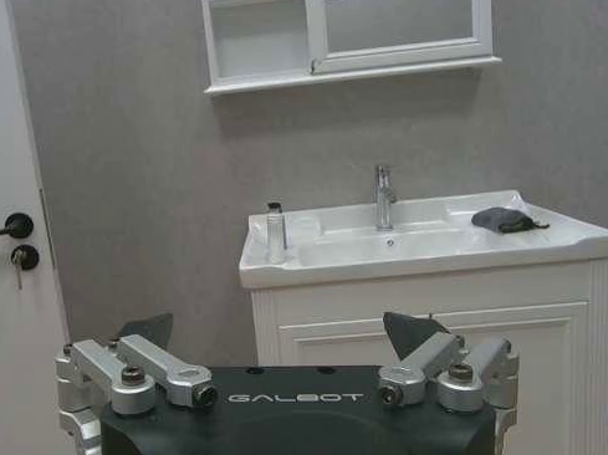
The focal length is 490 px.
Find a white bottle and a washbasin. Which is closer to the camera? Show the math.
White bottle: at (275, 220), depth ~ 115.9 cm
Washbasin: at (336, 245), depth ~ 138.4 cm
Depths: 115.9 < 138.4
Closer: white bottle
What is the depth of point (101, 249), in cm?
155.4
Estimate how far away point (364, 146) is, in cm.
145.6
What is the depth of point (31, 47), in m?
1.439
